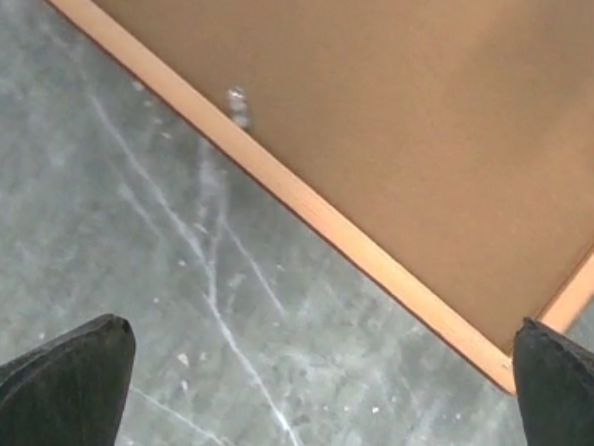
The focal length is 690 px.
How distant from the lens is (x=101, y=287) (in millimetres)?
358

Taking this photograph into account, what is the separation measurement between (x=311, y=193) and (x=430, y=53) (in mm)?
106

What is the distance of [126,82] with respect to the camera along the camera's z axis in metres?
0.371

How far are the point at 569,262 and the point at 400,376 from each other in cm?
10.9

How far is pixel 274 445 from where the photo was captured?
35.1 centimetres

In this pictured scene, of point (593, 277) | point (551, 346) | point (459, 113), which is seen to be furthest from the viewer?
point (459, 113)

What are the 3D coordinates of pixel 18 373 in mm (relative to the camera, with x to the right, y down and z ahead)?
(-42, 23, 107)

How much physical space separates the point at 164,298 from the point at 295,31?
15.8 centimetres

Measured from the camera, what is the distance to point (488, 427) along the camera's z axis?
355 mm

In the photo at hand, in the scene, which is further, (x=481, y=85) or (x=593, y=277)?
(x=481, y=85)

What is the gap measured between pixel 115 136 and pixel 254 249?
0.093 m

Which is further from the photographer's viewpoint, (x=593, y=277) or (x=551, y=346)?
(x=593, y=277)

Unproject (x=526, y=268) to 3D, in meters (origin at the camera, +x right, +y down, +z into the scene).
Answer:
(0.122, 0.024, 0.356)

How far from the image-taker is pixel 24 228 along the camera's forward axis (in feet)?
1.181

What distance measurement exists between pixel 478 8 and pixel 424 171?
99mm

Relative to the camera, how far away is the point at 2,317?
1.163ft

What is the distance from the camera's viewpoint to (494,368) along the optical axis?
343 mm

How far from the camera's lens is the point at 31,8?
0.374 m

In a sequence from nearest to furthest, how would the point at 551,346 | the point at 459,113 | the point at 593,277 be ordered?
the point at 551,346
the point at 593,277
the point at 459,113

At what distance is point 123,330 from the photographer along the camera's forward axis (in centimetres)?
14.6

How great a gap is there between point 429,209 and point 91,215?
175mm

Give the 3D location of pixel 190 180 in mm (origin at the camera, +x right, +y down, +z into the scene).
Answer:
(-55, -22, 365)

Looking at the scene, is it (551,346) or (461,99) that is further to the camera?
(461,99)
